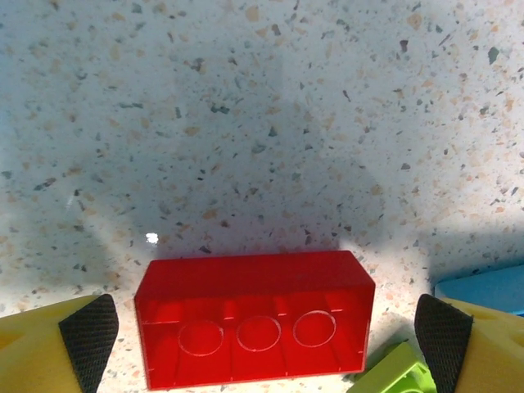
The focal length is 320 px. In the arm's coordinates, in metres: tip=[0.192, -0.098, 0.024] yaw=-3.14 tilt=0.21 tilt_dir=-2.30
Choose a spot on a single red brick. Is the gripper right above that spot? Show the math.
Single red brick: pixel (254, 327)
Spot straight below the gripper: (266, 313)
Offset right in the picture ~ -0.004 m
Offset up in the picture ~ 0.000 m
Picture right, in the arm's axes = (cos(yaw), sin(yaw)) = (cos(-3.14), sin(-3.14)) = (-1.000, -0.002)
Picture up, in the arm's axes = (-sin(yaw), cos(yaw)) = (0.002, -1.000)
Move = offset right * picture right + offset up * picture up = -0.004 * (-1.000, -0.002) + 0.000 * (0.002, -1.000) = (0.004, 0.000) m
Target = tip + move = (0.192, -0.098) + (0.004, 0.000) = (0.196, -0.098) m
Length of the move = sqrt(0.004**2 + 0.000**2) = 0.004 m
Lined up (within 0.02 m)? 0.004 < 0.02, so yes
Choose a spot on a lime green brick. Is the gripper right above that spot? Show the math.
Lime green brick: pixel (397, 372)
Spot straight below the gripper: (266, 313)
Offset right in the picture ~ 0.048 m
Offset up in the picture ~ -0.033 m
Picture right, in the arm's axes = (cos(yaw), sin(yaw)) = (cos(-3.14), sin(-3.14)) = (-1.000, -0.002)
Picture up, in the arm's axes = (-sin(yaw), cos(yaw)) = (0.002, -1.000)
Move = offset right * picture right + offset up * picture up = 0.048 * (-1.000, -0.002) + (-0.033) * (0.002, -1.000) = (-0.048, 0.033) m
Target = tip + move = (0.192, -0.098) + (-0.048, 0.033) = (0.144, -0.065) m
Length of the move = sqrt((-0.048)**2 + 0.033**2) = 0.058 m
Lined up (within 0.02 m)? 0.058 >= 0.02, so no
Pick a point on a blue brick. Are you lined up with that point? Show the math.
Blue brick: pixel (483, 288)
Spot straight below the gripper: (266, 313)
Offset right in the picture ~ 0.074 m
Offset up in the picture ~ -0.001 m
Picture right, in the arm's axes = (cos(yaw), sin(yaw)) = (cos(-3.14), sin(-3.14)) = (-1.000, -0.002)
Picture up, in the arm's axes = (-sin(yaw), cos(yaw)) = (0.002, -1.000)
Move = offset right * picture right + offset up * picture up = 0.074 * (-1.000, -0.002) + (-0.001) * (0.002, -1.000) = (-0.074, 0.001) m
Target = tip + move = (0.192, -0.098) + (-0.074, 0.001) = (0.118, -0.097) m
Length of the move = sqrt((-0.074)**2 + 0.001**2) = 0.074 m
Lined up (within 0.02 m)? 0.074 >= 0.02, so no
